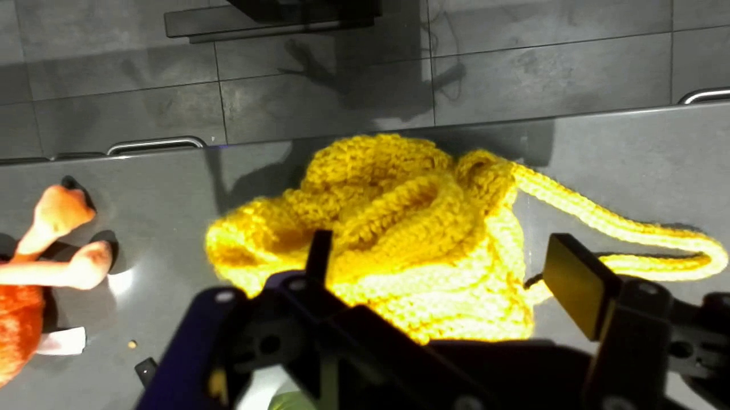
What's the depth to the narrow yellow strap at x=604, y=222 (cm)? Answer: 25.9 cm.
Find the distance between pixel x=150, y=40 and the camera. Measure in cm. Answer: 119.4 cm.
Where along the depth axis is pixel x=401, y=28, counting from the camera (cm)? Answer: 113.0 cm.
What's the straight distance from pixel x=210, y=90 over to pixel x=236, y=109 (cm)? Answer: 9.3 cm.
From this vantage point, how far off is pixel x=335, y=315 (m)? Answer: 0.095 m.
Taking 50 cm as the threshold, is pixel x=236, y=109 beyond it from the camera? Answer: Yes.
